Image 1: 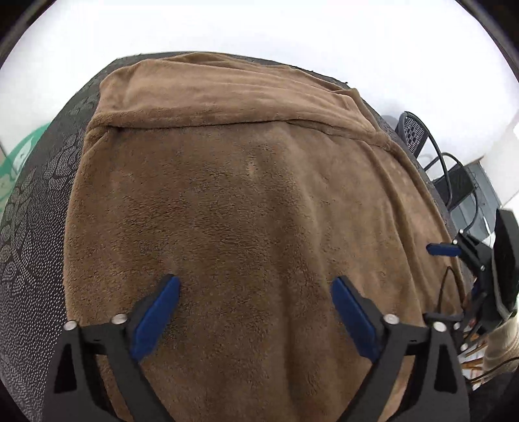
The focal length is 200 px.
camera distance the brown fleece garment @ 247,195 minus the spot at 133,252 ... 0.04 m
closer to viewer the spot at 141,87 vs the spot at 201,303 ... the spot at 201,303
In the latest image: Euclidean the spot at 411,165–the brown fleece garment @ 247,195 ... 0.31 m
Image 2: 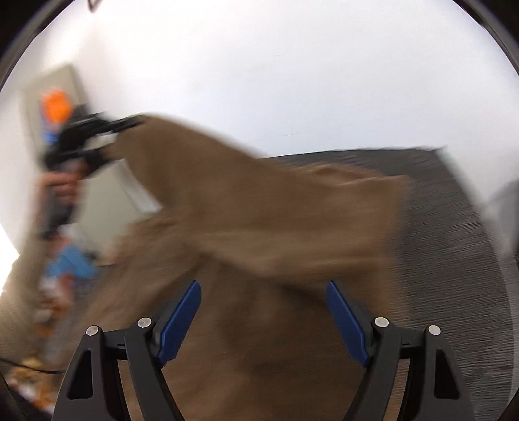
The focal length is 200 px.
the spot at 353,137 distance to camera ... 0.43 m
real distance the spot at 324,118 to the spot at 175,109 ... 0.50 m
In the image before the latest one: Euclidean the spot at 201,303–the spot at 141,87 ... 0.23 m
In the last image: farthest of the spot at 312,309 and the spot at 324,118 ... the spot at 324,118
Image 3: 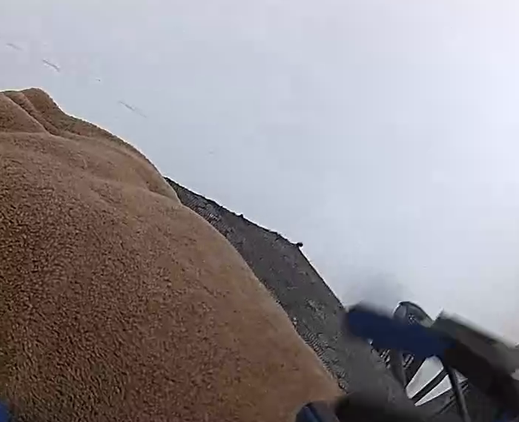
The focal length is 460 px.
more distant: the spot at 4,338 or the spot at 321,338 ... the spot at 321,338
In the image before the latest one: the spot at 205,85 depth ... 0.48 m
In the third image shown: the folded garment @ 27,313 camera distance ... 0.11 m
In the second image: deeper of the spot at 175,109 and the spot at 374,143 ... the spot at 175,109
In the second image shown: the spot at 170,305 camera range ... 0.08 m
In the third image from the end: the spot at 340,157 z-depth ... 0.21 m
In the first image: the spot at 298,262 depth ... 0.13 m
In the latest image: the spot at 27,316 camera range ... 0.11 m
